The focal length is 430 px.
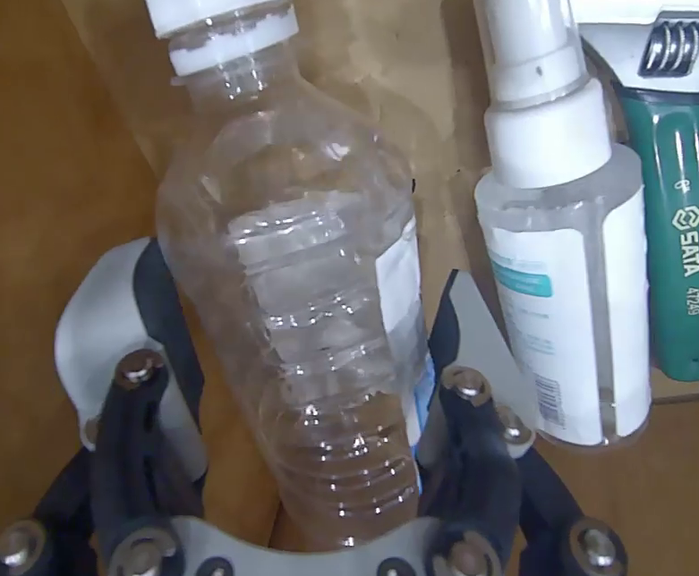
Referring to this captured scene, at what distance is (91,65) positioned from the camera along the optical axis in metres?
0.132

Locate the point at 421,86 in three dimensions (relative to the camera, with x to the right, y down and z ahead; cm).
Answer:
(2.2, -6.0, 12.8)

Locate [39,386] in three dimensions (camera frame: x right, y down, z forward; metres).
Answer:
(-0.082, 0.026, 0.105)

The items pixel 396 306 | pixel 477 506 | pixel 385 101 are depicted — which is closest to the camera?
pixel 477 506

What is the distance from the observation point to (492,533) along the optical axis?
0.229ft

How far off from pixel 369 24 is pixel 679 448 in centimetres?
18.9

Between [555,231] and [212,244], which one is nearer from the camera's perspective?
[212,244]

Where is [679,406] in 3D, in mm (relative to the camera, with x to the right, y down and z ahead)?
(135, 48, 181)

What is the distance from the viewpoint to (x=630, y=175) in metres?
0.107

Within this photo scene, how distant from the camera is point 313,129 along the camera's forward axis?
92mm

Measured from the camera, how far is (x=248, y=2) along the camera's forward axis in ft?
0.266

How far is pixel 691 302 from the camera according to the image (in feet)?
0.451

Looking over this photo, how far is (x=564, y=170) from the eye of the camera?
10.8 centimetres

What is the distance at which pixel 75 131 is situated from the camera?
0.124 meters

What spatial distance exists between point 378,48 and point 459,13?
2.3cm

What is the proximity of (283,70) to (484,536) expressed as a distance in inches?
3.78

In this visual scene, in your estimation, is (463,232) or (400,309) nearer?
(400,309)

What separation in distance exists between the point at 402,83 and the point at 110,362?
0.110 m

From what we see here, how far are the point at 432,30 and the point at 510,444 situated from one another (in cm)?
10.8

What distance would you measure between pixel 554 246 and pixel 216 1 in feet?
0.322

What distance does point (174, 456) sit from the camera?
8.1 cm

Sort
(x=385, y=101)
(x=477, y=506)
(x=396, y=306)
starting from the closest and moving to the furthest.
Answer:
(x=477, y=506)
(x=396, y=306)
(x=385, y=101)

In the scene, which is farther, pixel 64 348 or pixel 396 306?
pixel 396 306
